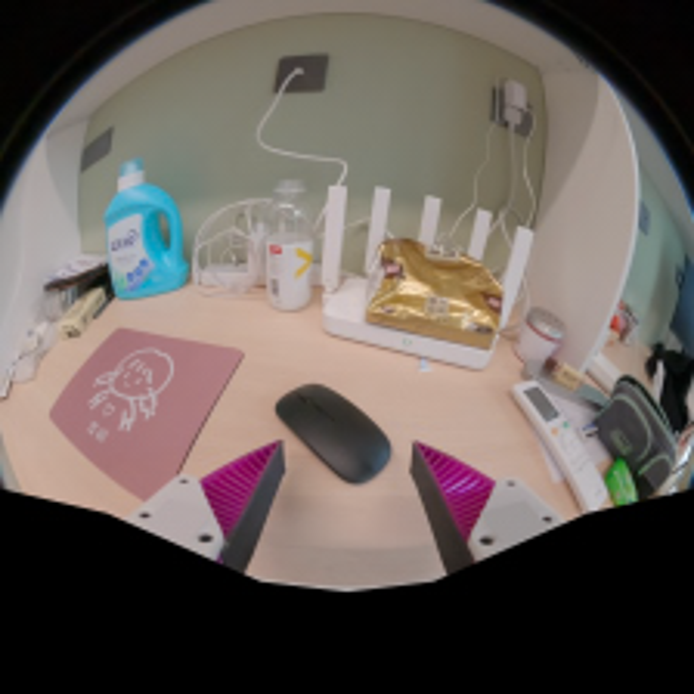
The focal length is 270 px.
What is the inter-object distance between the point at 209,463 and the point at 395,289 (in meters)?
0.261

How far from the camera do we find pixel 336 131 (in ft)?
1.113

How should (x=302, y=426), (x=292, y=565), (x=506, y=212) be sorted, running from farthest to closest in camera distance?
(x=506, y=212) > (x=302, y=426) > (x=292, y=565)

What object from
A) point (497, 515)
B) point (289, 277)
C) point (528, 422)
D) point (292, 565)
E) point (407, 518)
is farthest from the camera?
point (289, 277)

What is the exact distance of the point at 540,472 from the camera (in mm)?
197

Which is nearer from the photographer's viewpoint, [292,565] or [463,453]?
[292,565]

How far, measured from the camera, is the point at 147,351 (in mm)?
290

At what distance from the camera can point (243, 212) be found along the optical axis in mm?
430

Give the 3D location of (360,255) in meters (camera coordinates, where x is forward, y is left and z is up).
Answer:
(0.469, -0.024, 0.163)

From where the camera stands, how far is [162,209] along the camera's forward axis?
34.2cm

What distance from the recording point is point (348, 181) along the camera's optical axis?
0.394 metres

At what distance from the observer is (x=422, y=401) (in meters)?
0.273

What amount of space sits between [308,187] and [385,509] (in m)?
0.465

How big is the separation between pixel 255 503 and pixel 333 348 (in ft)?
0.802

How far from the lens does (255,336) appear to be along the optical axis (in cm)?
33.9

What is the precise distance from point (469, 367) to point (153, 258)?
539mm

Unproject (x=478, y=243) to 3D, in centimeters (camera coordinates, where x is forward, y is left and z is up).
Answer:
(34.0, -19.0, 14.9)

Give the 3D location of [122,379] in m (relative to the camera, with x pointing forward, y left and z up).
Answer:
(0.243, 0.278, -0.041)

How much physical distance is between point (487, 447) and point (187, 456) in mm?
279

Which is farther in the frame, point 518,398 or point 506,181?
point 506,181

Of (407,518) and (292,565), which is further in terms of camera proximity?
(407,518)

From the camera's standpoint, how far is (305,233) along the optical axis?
0.330m

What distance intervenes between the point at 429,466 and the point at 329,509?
99 millimetres
